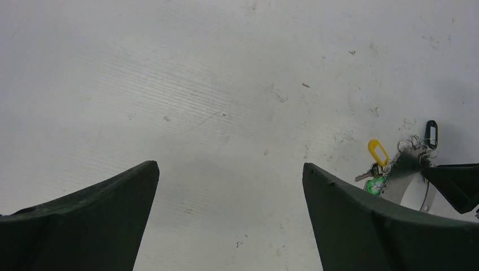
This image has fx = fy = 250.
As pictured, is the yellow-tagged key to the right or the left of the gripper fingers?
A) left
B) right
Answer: B
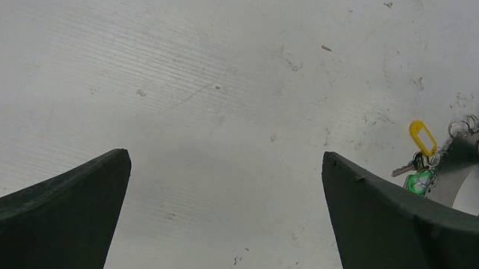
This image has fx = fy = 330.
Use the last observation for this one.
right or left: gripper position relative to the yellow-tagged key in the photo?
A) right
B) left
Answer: B
